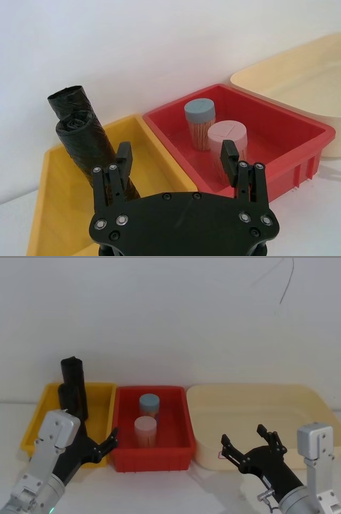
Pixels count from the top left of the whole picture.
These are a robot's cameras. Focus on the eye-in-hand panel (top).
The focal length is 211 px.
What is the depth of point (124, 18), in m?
0.339
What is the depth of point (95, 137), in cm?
21.2
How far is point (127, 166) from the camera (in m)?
0.159
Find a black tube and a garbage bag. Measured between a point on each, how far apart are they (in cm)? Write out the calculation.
Black tube: pixel (66, 101), depth ~ 28.0 cm
Garbage bag: pixel (85, 144), depth ~ 20.7 cm
Difference across the image ~ 7.6 cm
Depth difference = 28.0 - 20.7 = 7.3 cm
Total distance = sqrt(difference across the image**2 + depth difference**2) = sqrt(7.6**2 + 7.3**2) = 10.5 cm
